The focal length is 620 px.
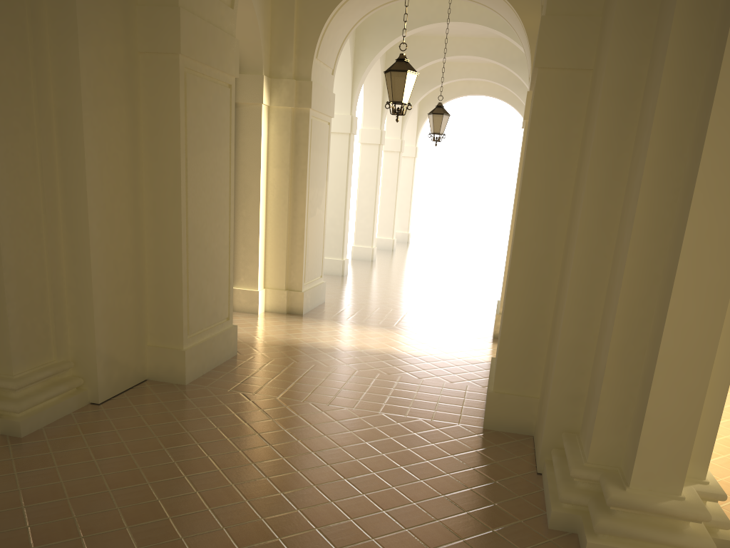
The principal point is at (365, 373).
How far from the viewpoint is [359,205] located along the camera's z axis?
19.9 m

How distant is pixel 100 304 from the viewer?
6.43 meters

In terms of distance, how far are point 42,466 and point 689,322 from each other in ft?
16.7

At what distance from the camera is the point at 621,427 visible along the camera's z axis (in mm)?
4732

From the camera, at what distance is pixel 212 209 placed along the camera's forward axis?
7612 millimetres

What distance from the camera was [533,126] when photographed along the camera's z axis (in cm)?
589

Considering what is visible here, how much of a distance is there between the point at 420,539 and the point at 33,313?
4246 mm

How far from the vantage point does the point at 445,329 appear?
1135cm

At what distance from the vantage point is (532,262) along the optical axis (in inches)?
245

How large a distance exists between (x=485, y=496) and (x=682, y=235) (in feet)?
8.27

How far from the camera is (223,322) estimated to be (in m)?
8.39

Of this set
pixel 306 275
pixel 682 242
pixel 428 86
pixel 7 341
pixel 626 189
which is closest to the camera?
pixel 682 242

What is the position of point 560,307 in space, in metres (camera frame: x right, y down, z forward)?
(1.78, -0.60, 5.67)

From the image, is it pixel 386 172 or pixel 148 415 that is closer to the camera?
pixel 148 415

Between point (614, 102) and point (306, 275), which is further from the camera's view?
point (306, 275)

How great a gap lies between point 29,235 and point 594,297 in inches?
201

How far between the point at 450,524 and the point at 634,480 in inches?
54.0

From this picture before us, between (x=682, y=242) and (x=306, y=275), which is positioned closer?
(x=682, y=242)

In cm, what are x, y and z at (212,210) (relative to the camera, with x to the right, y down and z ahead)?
(-186, -198, 762)

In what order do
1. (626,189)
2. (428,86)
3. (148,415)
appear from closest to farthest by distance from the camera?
1. (626,189)
2. (148,415)
3. (428,86)

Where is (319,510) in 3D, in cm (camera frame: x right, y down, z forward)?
(-36, 106, 485)

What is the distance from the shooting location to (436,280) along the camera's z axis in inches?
673

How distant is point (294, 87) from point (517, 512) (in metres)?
8.39
